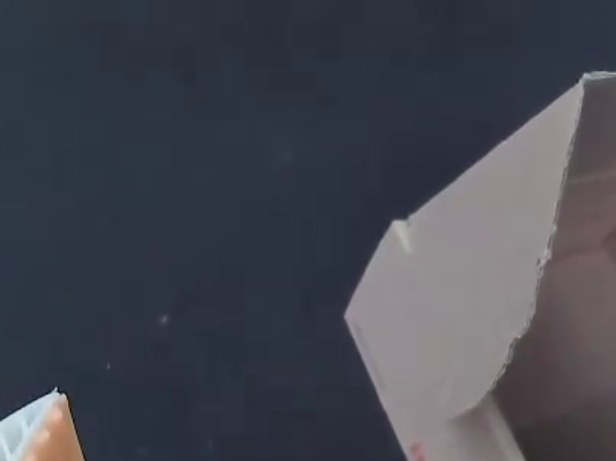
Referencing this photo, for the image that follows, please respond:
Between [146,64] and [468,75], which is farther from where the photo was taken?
[468,75]

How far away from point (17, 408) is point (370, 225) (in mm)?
208

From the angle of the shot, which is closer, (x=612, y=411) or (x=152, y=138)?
(x=612, y=411)

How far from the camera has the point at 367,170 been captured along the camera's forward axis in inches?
18.18

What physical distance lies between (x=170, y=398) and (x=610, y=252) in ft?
0.854

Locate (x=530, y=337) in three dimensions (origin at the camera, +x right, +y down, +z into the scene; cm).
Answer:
(11.6, 5.6, 42.4)

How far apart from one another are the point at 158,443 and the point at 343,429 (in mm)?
87

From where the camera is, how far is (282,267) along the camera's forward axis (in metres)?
0.418

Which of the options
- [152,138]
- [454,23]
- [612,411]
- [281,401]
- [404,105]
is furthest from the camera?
[454,23]

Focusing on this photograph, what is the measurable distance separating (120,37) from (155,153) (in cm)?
9.2

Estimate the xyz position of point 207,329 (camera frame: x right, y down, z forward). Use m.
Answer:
(-0.048, 0.046, 0.392)

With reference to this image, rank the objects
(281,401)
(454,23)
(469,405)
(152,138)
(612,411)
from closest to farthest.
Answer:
1. (469,405)
2. (281,401)
3. (612,411)
4. (152,138)
5. (454,23)

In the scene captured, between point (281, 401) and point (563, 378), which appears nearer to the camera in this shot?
point (281, 401)

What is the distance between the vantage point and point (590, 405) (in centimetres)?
41.0

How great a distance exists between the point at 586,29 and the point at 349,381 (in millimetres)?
344

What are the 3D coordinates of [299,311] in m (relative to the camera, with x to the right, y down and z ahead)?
(-0.004, 0.039, 0.407)

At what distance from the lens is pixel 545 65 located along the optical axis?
54.5cm

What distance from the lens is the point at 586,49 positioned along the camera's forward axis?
1.860 feet

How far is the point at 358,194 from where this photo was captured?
45.2cm

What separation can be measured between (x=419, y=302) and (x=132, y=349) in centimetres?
13.9

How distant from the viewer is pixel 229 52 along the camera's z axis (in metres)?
0.489

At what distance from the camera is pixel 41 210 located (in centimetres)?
40.7

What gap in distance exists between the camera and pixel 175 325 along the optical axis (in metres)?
0.389
